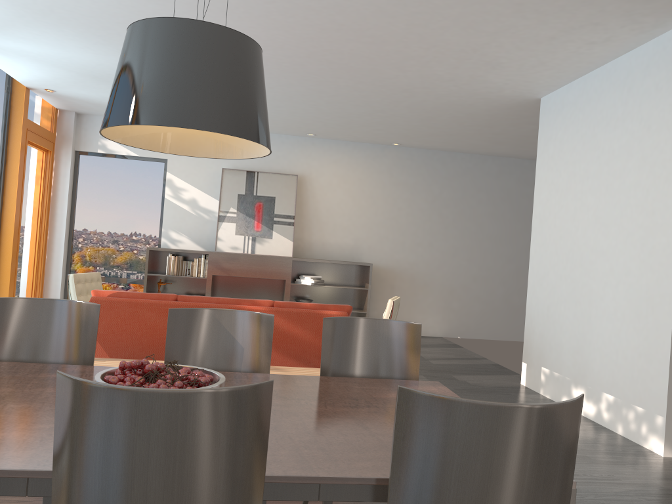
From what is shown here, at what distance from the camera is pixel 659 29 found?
4405mm

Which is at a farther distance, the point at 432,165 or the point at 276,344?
the point at 432,165

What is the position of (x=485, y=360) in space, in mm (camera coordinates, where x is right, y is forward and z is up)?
(2000, 7760, -1516)

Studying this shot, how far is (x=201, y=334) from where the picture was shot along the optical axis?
2.71 meters

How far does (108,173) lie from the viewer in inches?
362

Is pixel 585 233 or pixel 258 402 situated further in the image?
pixel 585 233

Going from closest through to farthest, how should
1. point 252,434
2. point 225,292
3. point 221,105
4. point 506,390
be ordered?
1. point 252,434
2. point 221,105
3. point 506,390
4. point 225,292

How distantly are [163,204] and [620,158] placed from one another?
6755 mm

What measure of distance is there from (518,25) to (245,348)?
339cm

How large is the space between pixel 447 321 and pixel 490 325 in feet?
2.50

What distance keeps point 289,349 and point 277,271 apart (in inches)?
163

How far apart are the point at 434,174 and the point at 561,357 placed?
4.86 m

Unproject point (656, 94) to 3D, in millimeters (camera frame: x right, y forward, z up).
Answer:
(2484, 4509, 1178)

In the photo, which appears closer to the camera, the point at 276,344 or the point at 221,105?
the point at 221,105

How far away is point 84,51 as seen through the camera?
19.6 feet

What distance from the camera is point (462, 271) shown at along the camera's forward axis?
991 cm

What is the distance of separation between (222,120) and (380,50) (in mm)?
3887

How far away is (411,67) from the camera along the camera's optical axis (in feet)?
18.7

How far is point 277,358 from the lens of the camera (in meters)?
4.71

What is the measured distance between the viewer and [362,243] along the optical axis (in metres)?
9.67

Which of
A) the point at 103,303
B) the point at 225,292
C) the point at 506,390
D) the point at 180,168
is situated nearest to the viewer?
the point at 103,303

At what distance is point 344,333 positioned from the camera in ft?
9.18

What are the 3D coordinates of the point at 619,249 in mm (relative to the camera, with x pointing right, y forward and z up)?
(2349, 4817, -18)
